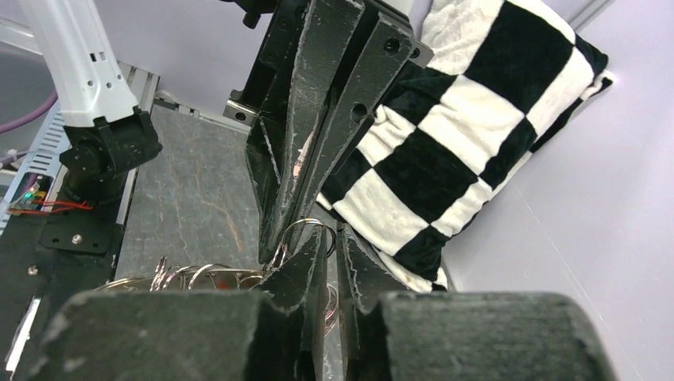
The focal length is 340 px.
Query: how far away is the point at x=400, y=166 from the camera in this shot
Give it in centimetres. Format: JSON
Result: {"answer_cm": 66.5}
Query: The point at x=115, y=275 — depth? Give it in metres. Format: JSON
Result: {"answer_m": 0.429}
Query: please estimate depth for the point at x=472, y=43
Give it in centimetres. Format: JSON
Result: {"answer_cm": 62.3}
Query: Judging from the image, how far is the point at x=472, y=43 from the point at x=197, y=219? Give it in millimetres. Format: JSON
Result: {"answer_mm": 570}
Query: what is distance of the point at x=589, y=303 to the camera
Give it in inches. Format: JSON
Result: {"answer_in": 24.7}
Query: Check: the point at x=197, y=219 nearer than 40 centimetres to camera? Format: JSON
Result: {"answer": false}
